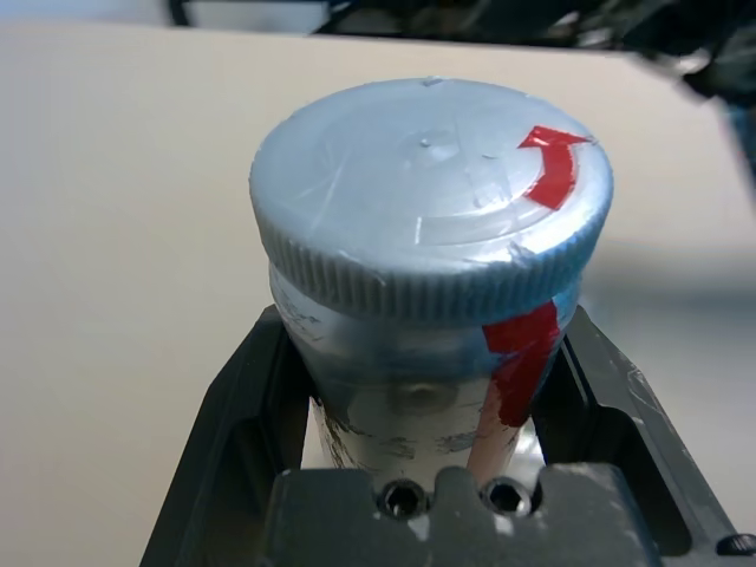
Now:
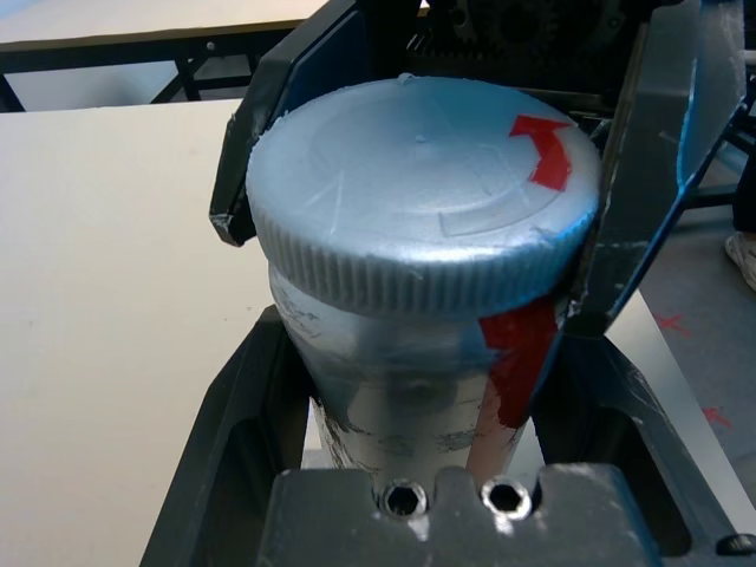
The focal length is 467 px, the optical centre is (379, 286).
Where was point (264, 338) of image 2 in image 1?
on the gripper
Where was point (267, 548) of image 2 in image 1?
on the gripper
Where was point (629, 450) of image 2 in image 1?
on the gripper
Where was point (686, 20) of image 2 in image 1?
out of view
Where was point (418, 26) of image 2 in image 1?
out of view
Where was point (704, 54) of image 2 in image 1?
out of view
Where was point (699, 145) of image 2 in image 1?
out of view
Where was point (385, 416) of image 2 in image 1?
on the gripper
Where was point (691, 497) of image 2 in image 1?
on the gripper
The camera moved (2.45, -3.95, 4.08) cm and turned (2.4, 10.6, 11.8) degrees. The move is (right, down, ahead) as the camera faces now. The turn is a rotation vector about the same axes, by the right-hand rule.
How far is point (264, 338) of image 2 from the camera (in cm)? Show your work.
Same point in image 1: it moves with the camera, so can't triangulate
Depth ≈ 10.1 cm
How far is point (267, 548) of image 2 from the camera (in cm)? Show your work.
Same point in image 1: it moves with the camera, so can't triangulate
Depth ≈ 5.9 cm
